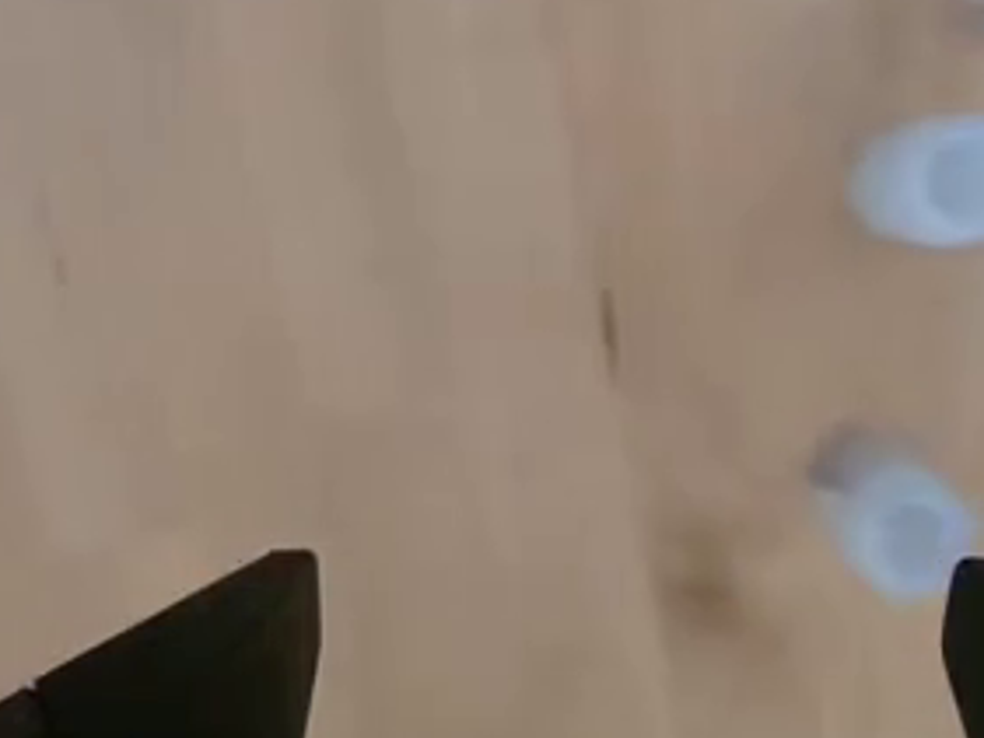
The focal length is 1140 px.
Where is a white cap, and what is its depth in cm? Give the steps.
Pixel: (947, 176)
Endpoints: (943, 120), (943, 246)
Span in the image = 246 − 120 = 126 px
True span ≈ 3.0 cm
Distance from the camera = focal length × true span ÷ span in the image = 1140 × 3.0 ÷ 126 = 27.1 cm
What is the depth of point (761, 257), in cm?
34.0
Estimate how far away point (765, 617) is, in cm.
36.0
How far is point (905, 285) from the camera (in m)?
0.339
